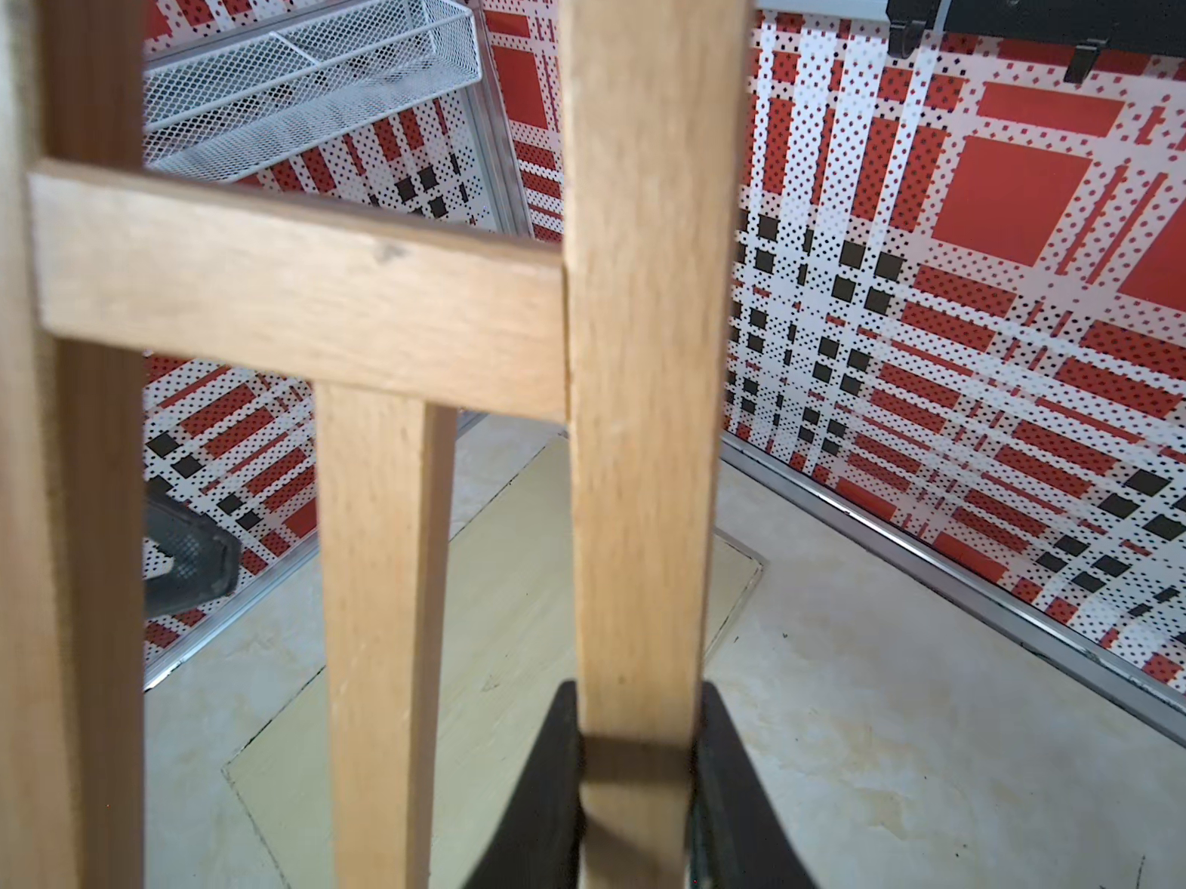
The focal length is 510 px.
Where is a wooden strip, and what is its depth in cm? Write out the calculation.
Position in the image: (328, 293)
Opposite edges: (36, 239), (564, 334)
Size in pixels = √((564 − 36)² + (334 − 239)²) = 536 px
True size ≈ 6.6 cm
Depth = focal length × true size / size in pixels = 510 × 6.6 / 536 = 6.3 cm
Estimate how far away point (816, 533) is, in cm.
56.9
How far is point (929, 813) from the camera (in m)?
0.41
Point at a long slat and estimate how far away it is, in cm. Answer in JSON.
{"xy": [26, 406], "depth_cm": 6.6}
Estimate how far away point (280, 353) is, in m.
0.07
